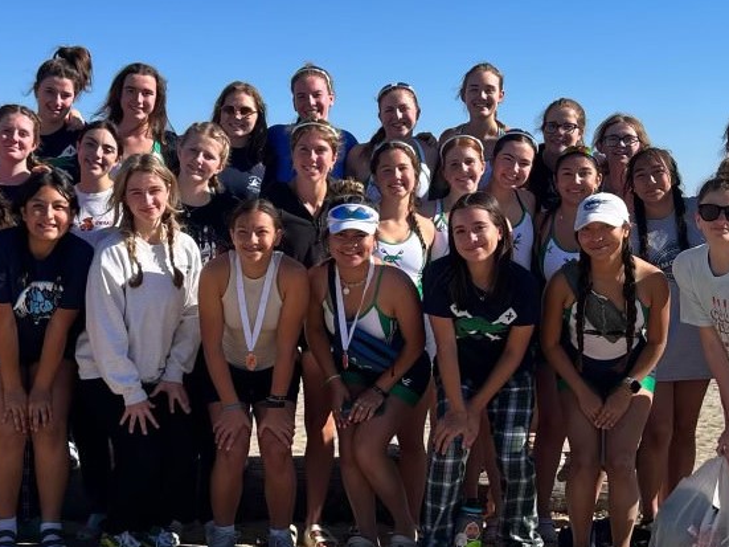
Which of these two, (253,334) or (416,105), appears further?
(416,105)

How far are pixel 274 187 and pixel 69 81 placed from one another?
1800 millimetres

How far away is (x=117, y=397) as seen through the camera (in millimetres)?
5534

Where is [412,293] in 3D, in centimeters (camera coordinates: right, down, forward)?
(26, 11, 554)

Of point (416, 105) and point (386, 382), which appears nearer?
point (386, 382)

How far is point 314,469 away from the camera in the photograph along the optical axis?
5.82 metres

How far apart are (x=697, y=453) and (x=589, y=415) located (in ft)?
13.9

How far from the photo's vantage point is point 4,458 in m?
5.45

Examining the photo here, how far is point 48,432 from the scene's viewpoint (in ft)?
17.9

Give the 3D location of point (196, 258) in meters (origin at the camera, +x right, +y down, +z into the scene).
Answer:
(-0.97, -0.08, 5.71)

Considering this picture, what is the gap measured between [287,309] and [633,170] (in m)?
2.22

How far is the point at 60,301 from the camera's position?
5.41 metres

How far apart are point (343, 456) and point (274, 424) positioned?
0.45 m

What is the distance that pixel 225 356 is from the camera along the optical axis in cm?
561

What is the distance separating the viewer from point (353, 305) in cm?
555

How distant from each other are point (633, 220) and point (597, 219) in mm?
1000

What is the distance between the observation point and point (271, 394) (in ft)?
18.2

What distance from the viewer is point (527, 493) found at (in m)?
5.63

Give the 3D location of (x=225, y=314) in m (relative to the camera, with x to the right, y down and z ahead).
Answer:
(-0.78, 0.23, 5.54)

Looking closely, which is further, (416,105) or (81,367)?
(416,105)

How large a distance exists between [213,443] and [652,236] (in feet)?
9.40
